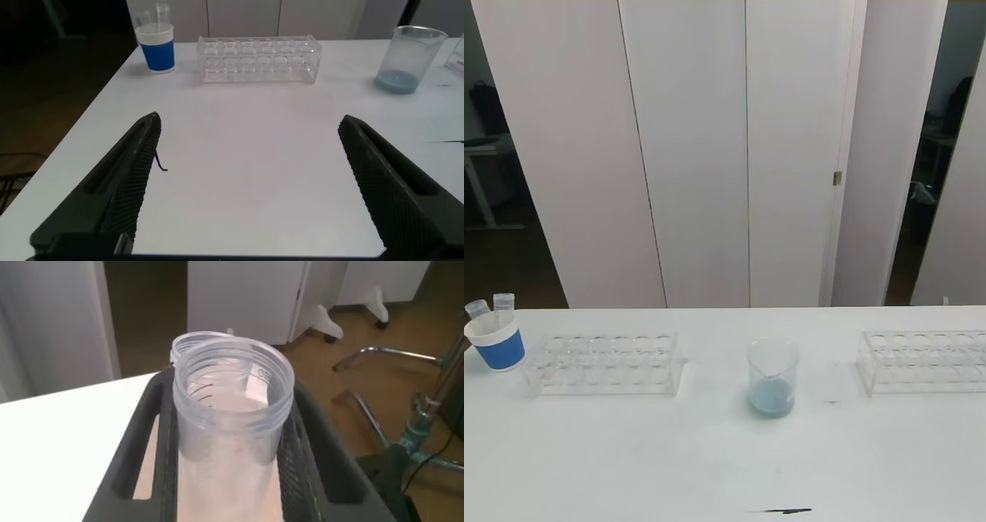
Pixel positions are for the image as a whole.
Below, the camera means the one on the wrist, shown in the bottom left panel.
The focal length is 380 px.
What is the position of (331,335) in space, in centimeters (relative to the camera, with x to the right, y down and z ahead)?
(39.6, -22.8, 156.5)

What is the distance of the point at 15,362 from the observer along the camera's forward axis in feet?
3.214

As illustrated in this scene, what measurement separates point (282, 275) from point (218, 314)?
10.08 inches

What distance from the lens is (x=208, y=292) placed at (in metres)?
1.290

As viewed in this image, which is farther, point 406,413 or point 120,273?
point 120,273

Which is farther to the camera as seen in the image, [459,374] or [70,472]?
[459,374]

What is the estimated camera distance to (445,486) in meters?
1.086

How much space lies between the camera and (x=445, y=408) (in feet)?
4.159

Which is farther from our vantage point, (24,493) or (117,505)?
(24,493)

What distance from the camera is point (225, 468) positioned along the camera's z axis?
11.2 centimetres

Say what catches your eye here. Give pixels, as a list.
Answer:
- clear test tube [230,408]

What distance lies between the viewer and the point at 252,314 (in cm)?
137.9

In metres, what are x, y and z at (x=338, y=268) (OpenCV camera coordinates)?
(0.420, -0.487, 1.537)

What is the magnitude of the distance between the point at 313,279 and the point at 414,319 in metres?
0.681

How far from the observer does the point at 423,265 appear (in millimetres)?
1707

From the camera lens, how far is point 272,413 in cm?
10.4

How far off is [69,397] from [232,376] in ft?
0.621

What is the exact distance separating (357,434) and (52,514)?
45.30 inches
